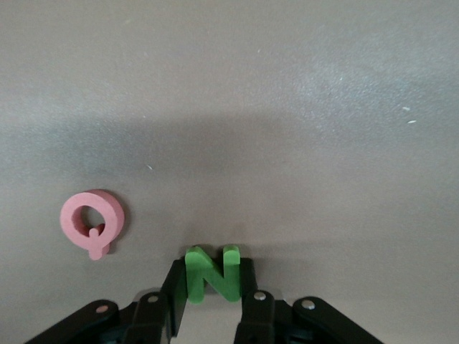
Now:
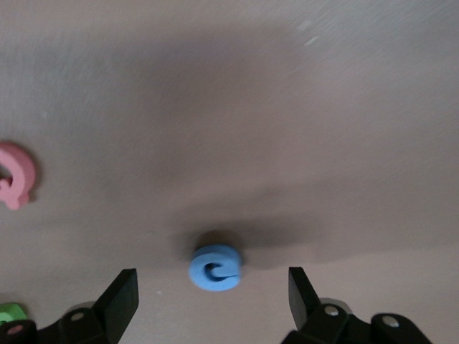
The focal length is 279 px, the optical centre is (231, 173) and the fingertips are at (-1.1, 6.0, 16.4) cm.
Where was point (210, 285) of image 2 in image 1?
out of view
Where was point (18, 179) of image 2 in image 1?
[110, 226]
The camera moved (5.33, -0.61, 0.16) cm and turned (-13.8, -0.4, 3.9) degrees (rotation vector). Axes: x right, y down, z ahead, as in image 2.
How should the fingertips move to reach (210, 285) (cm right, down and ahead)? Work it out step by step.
Match in image 1: out of view, so can't triangulate
Depth: about 17.1 cm
Right of the camera = (x - centre x) * depth / focal length = (210 - 231) * 17.1 / 279 = -1.3 cm
Down from the camera = (y - centre y) * depth / focal length = (285 - 173) * 17.1 / 279 = 6.9 cm
Offset = (right, down, depth) - fingertips = (-1.3, 6.9, 17.1) - (-1.1, 6.0, 16.4) = (-0.2, 0.9, 0.7) cm
Is that point where the fingertips would close? maybe
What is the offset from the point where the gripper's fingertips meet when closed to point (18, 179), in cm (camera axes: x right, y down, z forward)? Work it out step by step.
Match in image 1: (110, 226)
Lens distortion: small
With the camera's turn undone = (110, 226) rotated by (13.8, 0.4, -3.9) degrees = (116, 166)
Disparity in x = 116 - 18 = 98 px
Pixels from centre = 116 - 231 = -115 px
Depth = (focal length * move right - pixels from centre * move ahead) / disparity = (279 * 5.33 - (-115) * 0.16) / 98 = (1487.07 - (-18.4)) / 98 = 1505.47 / 98 = 15.4 cm
Right of the camera: about -11.9 cm
Down from the camera: about 0.4 cm
Offset = (right, down, depth) - fingertips = (-11.9, 0.4, 15.4) - (-1.1, 6.0, 16.4) = (-10.8, -5.6, -1.0) cm
Is that point where the fingertips would close? no
